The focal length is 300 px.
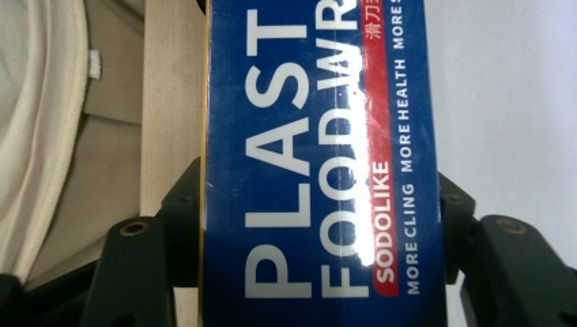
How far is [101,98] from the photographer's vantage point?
0.18 meters

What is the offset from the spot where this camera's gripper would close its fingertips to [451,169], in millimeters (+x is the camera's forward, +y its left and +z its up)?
(42, -77, 3)

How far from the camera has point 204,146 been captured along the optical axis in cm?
7.7

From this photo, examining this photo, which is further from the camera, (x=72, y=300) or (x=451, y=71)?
(x=451, y=71)

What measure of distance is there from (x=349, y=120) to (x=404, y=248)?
0.114 feet

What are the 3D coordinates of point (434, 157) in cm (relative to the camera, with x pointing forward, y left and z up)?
(7.5, -3.7, 0.1)

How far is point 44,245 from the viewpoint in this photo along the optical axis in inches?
6.33

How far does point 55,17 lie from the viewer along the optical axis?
0.553 ft

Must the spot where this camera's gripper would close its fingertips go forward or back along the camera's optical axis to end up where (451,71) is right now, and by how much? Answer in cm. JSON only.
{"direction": "forward", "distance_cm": 4.9}

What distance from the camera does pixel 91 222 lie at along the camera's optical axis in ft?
0.56

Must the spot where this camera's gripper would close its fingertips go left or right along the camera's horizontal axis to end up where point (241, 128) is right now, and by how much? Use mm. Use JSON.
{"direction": "left", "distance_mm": 21}

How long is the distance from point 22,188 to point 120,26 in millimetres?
111

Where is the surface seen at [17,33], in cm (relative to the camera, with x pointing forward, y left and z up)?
(16.5, 15.2, 7.3)

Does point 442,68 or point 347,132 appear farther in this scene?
point 442,68

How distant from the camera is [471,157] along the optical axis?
155mm

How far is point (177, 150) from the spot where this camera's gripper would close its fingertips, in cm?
9.7

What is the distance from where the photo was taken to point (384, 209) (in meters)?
0.07

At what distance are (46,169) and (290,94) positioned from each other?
0.15 m

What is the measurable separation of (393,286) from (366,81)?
5.2 cm

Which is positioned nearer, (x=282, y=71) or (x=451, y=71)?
(x=282, y=71)

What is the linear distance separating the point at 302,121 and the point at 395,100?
0.082 feet

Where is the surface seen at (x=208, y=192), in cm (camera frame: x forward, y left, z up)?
(7.6, 2.0, -0.8)

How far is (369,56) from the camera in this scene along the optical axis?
7.9 cm

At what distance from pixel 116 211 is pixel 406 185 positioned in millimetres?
171

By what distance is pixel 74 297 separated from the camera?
0.07 m
